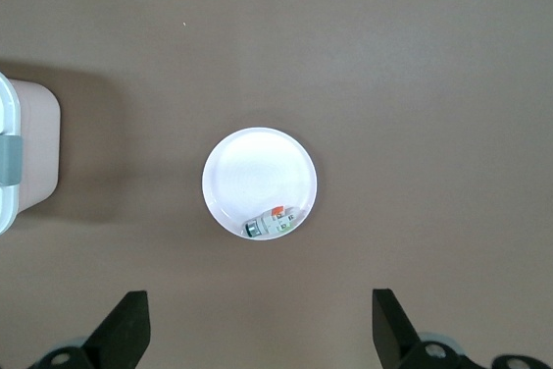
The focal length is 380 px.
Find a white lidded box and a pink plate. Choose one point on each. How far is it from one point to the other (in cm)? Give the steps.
White lidded box: at (4, 179), depth ~ 47.5 cm
Pink plate: at (254, 171), depth ~ 61.9 cm
Offset across the image ~ 30.5 cm
Depth offset = 61.9 - 47.5 = 14.4 cm
Distance = sqrt(offset across the image**2 + depth offset**2) = sqrt(30.5**2 + 14.4**2) = 33.7 cm
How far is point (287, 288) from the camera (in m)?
0.65
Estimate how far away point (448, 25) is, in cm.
58.3
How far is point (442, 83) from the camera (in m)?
0.59
